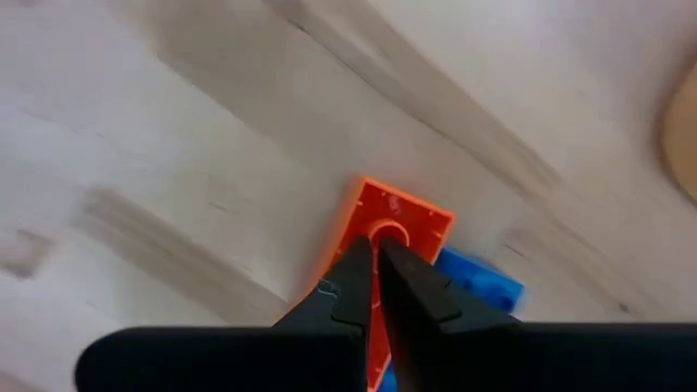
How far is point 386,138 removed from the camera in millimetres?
127

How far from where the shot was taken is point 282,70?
120mm

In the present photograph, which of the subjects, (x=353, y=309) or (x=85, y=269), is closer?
(x=353, y=309)

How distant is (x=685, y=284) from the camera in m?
0.151

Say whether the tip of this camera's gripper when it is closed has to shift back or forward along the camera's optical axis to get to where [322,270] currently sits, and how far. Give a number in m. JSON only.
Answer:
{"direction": "forward", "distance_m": 0.022}

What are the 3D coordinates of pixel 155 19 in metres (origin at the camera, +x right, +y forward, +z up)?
(-0.062, 0.113, 0.057)

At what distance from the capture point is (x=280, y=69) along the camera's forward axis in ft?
0.392

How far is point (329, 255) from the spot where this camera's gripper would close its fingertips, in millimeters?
28

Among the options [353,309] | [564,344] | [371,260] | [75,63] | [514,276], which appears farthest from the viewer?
[514,276]

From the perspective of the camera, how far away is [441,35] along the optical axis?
12.4cm

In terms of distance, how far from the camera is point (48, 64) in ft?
0.365

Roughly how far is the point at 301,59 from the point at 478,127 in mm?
68

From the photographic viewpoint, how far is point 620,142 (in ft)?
0.451

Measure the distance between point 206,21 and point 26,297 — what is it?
0.113m

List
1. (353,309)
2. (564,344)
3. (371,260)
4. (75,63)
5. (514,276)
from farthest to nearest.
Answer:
(514,276) > (75,63) > (371,260) > (353,309) > (564,344)

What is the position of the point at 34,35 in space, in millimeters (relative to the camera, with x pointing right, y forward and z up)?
(-98, 110, 50)

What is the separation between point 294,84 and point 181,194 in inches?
2.14

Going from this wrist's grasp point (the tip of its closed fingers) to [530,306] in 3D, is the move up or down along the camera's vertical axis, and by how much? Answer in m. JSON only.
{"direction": "down", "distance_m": 0.027}

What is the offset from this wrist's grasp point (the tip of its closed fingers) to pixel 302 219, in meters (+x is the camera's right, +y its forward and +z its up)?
(-0.027, 0.019, 0.010)

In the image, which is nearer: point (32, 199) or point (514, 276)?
point (32, 199)

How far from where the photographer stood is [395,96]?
0.125m

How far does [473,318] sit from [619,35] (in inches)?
5.29

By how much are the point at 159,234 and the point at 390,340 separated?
8.7 cm

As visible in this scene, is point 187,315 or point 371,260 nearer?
point 371,260

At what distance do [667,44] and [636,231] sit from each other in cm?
7.3

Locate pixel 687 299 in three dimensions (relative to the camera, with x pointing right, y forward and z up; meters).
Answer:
(0.147, 0.152, -0.045)

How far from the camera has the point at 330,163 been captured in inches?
4.96
